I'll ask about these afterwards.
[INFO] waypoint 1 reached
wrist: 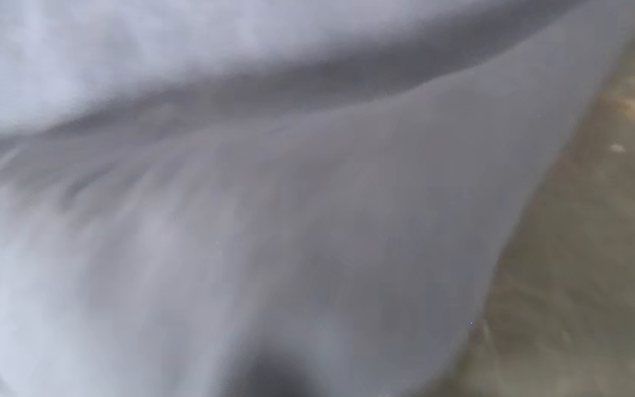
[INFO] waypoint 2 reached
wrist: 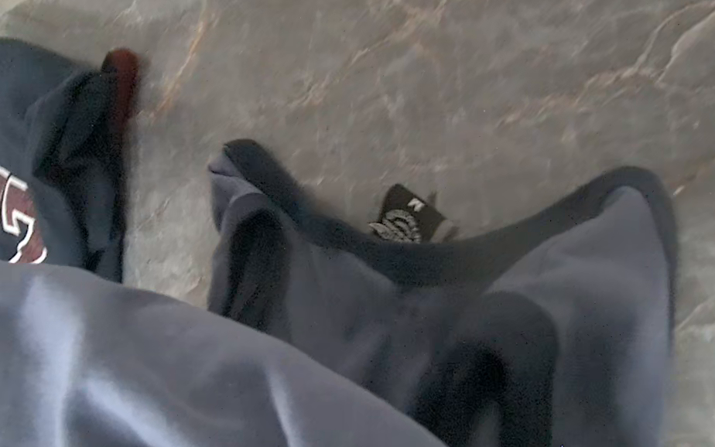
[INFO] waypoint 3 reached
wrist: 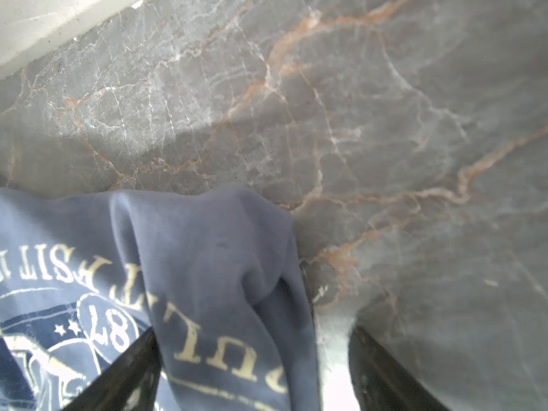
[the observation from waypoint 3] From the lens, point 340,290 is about ten centimetres away.
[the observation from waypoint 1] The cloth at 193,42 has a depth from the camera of ten centimetres.
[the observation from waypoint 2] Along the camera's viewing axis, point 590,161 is nineteen centimetres out.
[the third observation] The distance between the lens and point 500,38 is eight centimetres.
